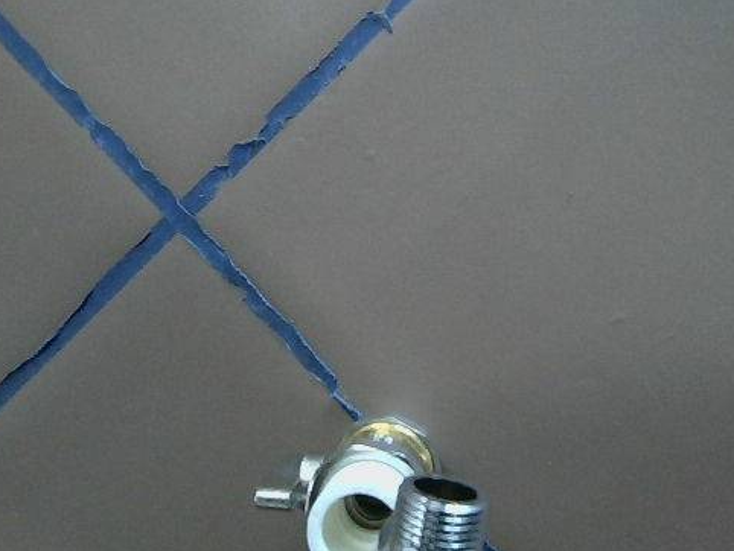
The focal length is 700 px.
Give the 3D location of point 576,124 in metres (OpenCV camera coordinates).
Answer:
(0.089, -0.065, 0.298)

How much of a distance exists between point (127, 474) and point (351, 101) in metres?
0.195

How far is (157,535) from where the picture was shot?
12.46 inches

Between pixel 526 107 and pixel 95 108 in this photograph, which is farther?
pixel 95 108

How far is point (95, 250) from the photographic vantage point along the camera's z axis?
0.322 metres

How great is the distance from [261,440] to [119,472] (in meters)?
0.067

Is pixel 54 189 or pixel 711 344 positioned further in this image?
pixel 54 189

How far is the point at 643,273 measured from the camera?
0.294 metres

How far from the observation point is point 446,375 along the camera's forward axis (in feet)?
0.993

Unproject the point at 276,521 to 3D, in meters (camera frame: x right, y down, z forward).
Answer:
(-0.040, 0.108, 0.310)

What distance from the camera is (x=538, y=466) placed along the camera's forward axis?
298 mm

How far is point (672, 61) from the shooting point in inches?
11.56

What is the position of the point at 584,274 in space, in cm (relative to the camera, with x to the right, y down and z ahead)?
(9.2, 0.0, 29.7)

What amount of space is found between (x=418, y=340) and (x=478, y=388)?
0.033 meters

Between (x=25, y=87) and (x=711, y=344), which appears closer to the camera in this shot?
(x=711, y=344)

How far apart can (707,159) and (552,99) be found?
69mm

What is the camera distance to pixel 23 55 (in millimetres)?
328

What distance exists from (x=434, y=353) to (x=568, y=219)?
8.1cm

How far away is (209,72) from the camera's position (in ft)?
1.041

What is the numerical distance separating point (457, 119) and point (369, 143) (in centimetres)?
4.0

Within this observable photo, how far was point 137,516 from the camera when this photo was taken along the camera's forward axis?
0.318m
